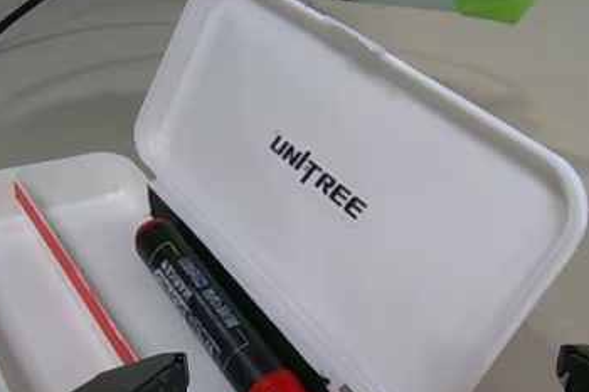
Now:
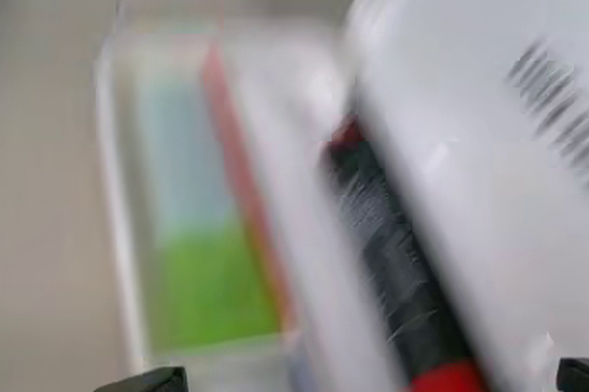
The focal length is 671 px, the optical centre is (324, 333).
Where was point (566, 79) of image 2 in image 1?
[305, 157]
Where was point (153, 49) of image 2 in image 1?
out of view
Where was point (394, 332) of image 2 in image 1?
[224, 362]
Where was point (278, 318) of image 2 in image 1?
hidden
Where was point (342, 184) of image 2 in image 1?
[156, 264]
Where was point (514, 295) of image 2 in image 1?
[308, 313]
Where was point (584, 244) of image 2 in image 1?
[346, 262]
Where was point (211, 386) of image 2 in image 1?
out of view
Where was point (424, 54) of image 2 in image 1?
[201, 157]
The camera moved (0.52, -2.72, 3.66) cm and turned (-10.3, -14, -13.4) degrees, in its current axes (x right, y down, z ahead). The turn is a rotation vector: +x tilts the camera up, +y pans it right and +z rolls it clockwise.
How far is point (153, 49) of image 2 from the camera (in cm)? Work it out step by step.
In image 1: out of view, so can't triangulate
Estimated depth ~ 21.0 cm
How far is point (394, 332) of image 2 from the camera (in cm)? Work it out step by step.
In image 1: (224, 362)
Lens distortion: small
With the camera's turn undone = (224, 362) rotated by (10.3, 14, 13.4) degrees = (398, 237)
Shift in y = 237 - 332 = -95 px
Pixels from centre = 237 - 333 = -96 px
Depth = (focal length * move down - pixels from centre * move ahead) / shift = (671 * (-2.72) - (-96) * 3.66) / (-95) = (-1825.12 - (-351.36)) / (-95) = -1473.76 / (-95) = 15.5 cm
